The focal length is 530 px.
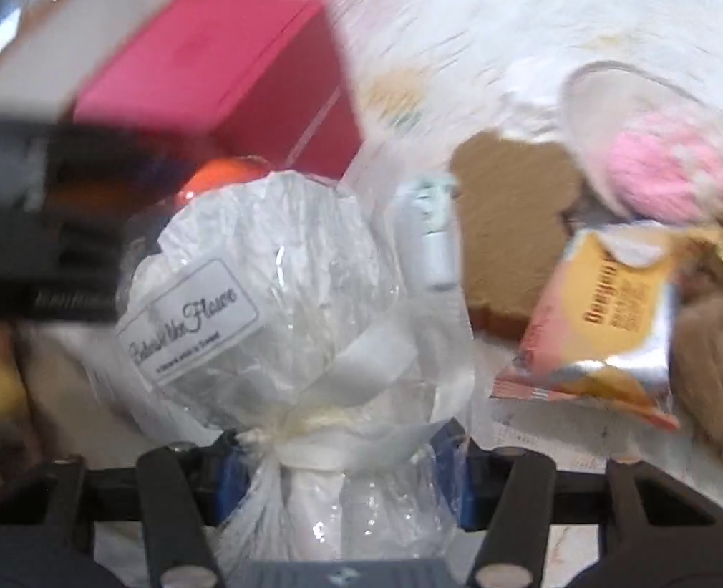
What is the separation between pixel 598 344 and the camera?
0.699 feet

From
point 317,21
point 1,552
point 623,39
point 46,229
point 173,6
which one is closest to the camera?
point 1,552

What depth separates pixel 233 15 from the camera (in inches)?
10.99

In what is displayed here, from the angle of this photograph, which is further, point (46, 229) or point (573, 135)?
point (573, 135)

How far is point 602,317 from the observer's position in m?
0.22

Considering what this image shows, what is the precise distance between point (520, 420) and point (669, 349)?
0.08 m

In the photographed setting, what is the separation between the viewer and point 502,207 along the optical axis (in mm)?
282

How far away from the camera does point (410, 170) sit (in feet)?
1.15

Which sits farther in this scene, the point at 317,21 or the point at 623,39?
the point at 623,39

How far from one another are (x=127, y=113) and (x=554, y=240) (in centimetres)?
23.4

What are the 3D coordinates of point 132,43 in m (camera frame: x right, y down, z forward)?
(-0.144, -0.160, 0.290)

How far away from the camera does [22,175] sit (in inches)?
7.19

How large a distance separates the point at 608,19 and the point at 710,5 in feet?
0.45

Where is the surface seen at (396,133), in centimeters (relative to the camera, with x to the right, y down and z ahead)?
(2.6, -11.5, 37.0)

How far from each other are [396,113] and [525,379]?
0.765 ft

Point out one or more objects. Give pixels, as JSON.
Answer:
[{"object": "script label", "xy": [195, 321]}]

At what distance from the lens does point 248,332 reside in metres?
0.11

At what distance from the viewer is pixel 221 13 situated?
284mm
